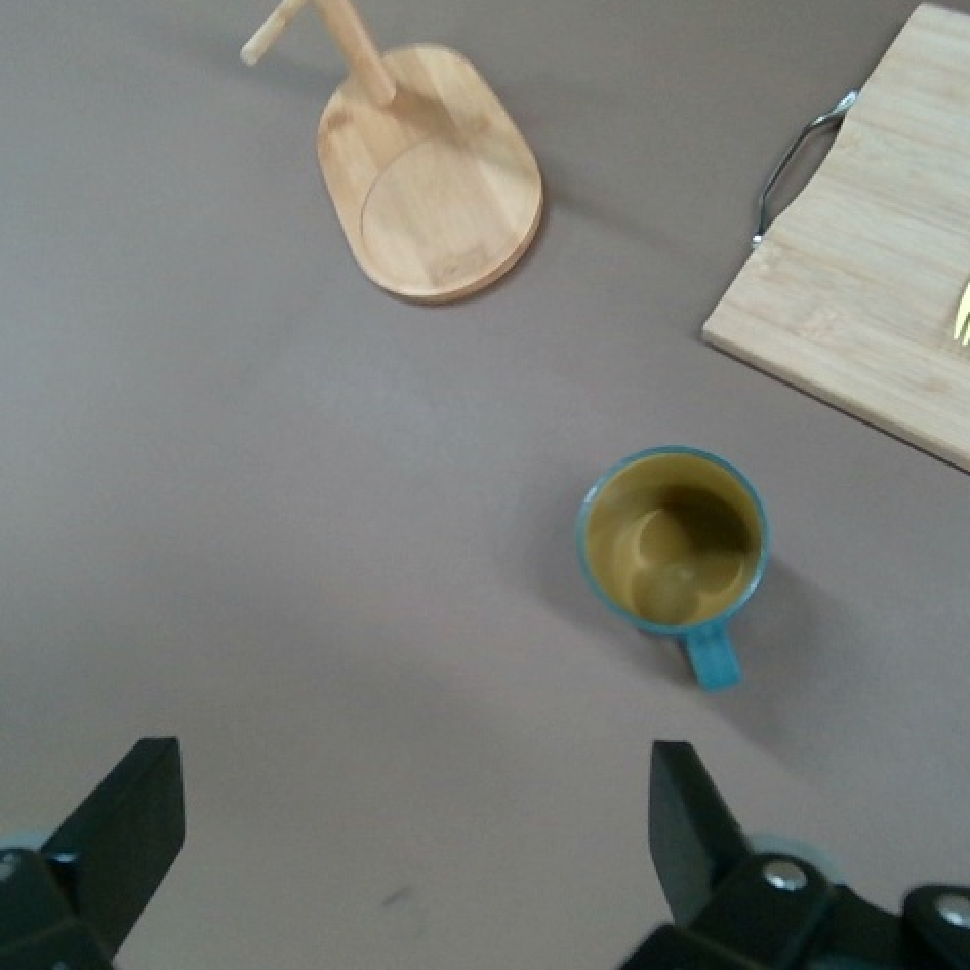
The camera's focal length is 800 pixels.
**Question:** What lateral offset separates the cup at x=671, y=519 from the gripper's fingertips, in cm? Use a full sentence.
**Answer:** The horizontal offset in the image from the tool tip to the cup at x=671, y=519 is 12.4 cm right.

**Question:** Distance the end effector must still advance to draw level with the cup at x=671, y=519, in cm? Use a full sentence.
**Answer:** The forward offset of the cup at x=671, y=519 from the gripper's fingertips along the gripper's pointing direction is 28.1 cm.

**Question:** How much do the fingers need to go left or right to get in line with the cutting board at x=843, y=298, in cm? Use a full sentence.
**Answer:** The lateral move that lines the hand up with the cutting board at x=843, y=298 is 21.7 cm right.

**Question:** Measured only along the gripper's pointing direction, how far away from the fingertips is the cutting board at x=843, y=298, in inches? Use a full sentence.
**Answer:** The approach-axis offset between the TCP and the cutting board at x=843, y=298 is 11.2 in.

